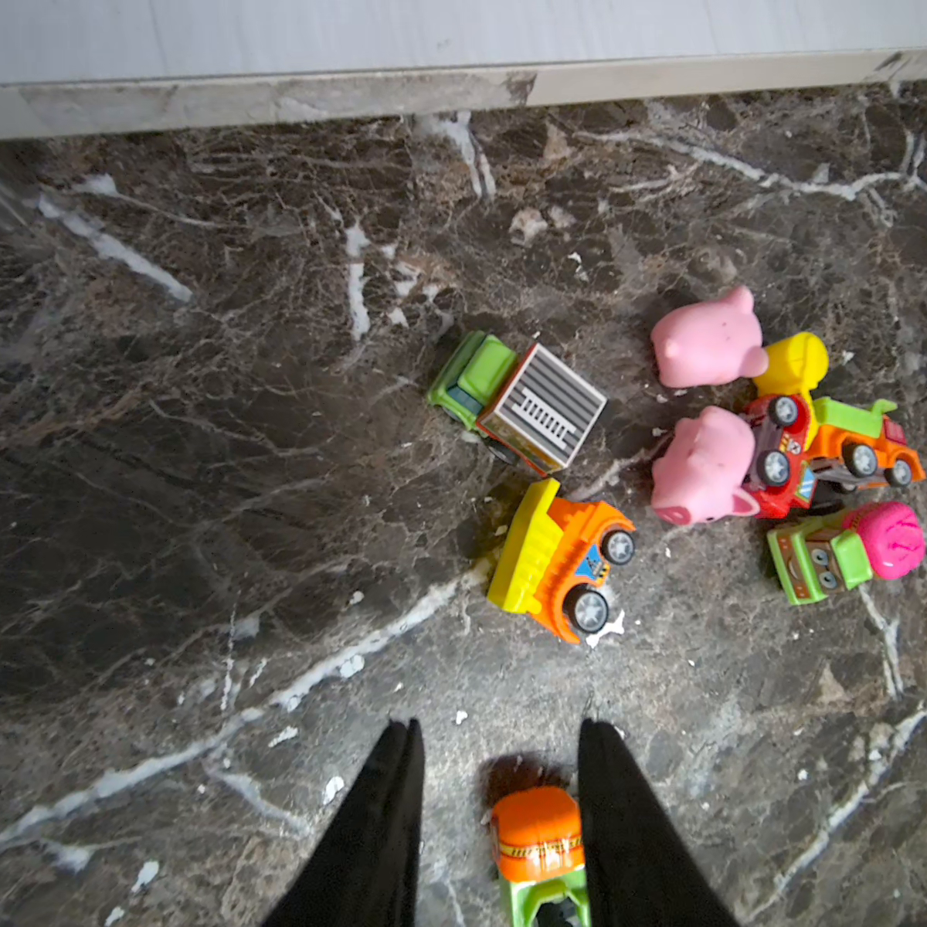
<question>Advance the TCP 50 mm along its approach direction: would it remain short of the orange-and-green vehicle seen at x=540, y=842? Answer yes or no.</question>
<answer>No</answer>
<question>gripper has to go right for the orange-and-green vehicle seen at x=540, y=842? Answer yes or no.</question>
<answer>Yes</answer>
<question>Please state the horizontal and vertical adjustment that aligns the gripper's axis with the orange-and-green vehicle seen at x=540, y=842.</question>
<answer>Right: 12 mm, down: 87 mm</answer>
